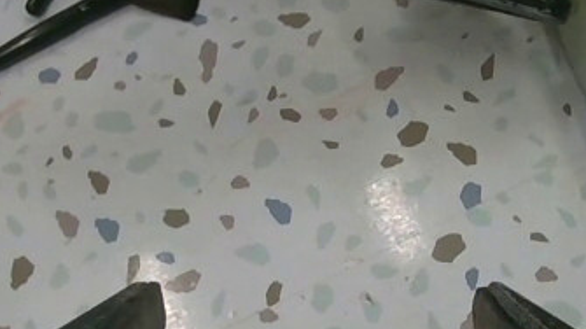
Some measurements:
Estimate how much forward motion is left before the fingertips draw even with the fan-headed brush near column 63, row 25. 11.9 in.
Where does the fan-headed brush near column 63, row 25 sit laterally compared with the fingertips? 6.6 in to the left.
